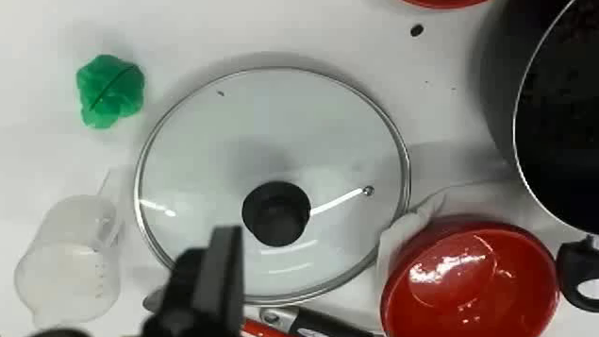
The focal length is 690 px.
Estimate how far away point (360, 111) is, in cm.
59.1
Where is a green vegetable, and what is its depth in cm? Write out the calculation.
Position in the image: (109, 92)
Endpoints: (78, 95), (145, 85)
Size in the image = sqrt((145 - 78)**2 + (95 - 85)**2) = 68 px
Actual size ~ 4.9 cm
Depth = focal length * actual size / size in the image = 690 * 4.9 / 68 = 49.7 cm
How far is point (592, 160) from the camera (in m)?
0.62
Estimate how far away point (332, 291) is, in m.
0.69
